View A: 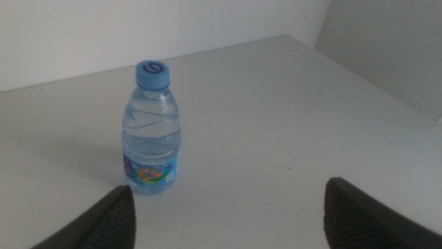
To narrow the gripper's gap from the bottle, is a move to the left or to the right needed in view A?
left
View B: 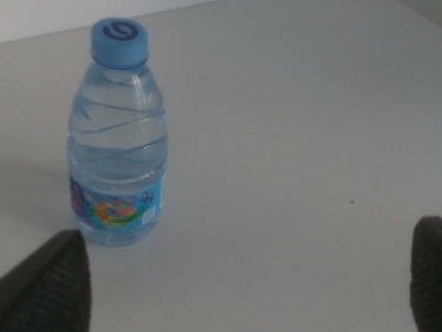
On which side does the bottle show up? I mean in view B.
left
